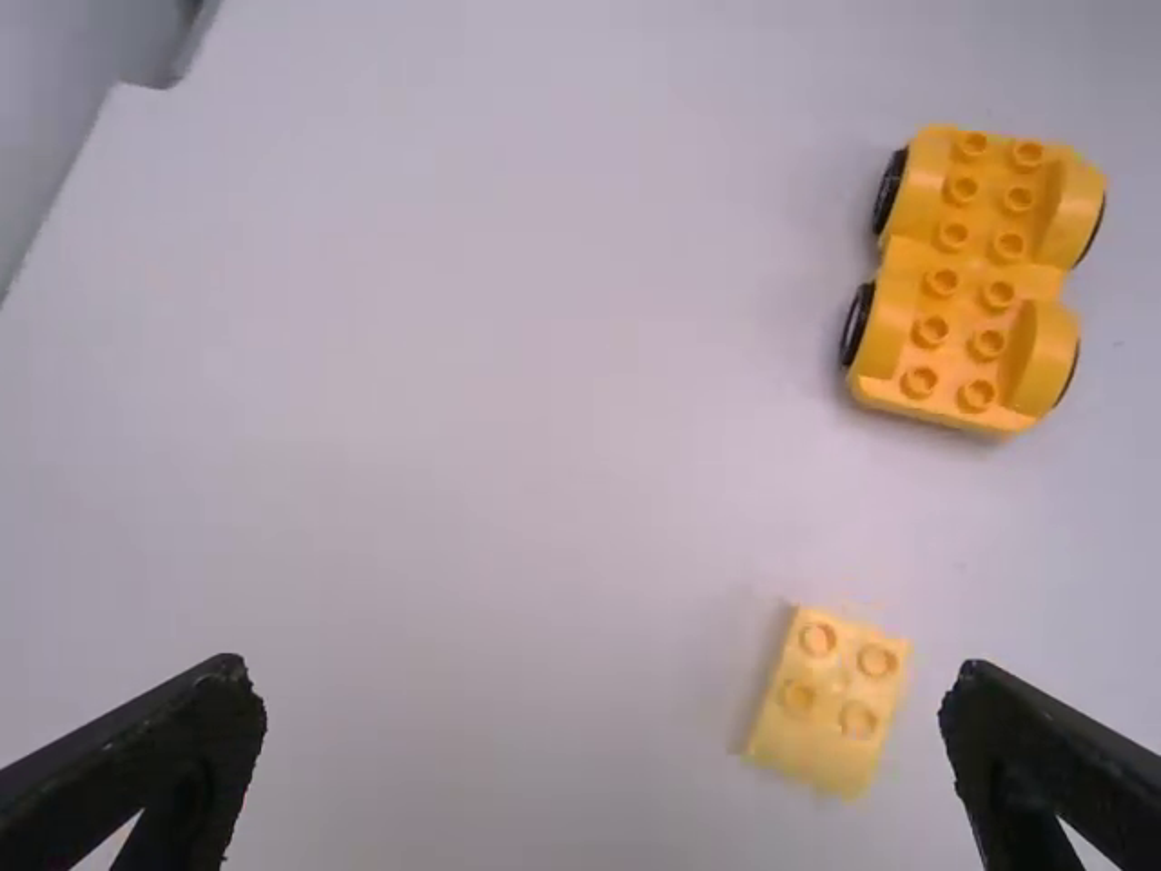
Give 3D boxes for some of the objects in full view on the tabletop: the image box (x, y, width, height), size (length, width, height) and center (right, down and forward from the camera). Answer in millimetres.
- yellow toy block: [744, 606, 167, 192], [45, 33, 21], [68, 74, 196] mm
- yellow toy block: [842, 125, 263, 311], [96, 60, 31], [117, -49, 214] mm

